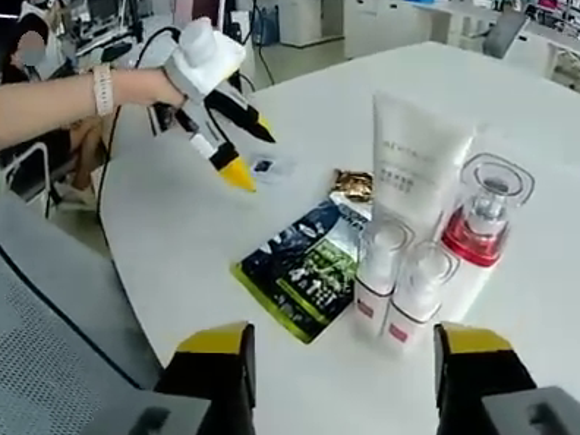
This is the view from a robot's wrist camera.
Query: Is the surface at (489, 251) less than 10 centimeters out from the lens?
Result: No.
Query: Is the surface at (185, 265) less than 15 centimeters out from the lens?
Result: No.
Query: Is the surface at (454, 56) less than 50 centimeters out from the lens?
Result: No.
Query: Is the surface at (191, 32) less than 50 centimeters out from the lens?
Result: Yes.
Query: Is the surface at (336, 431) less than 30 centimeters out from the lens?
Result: Yes.
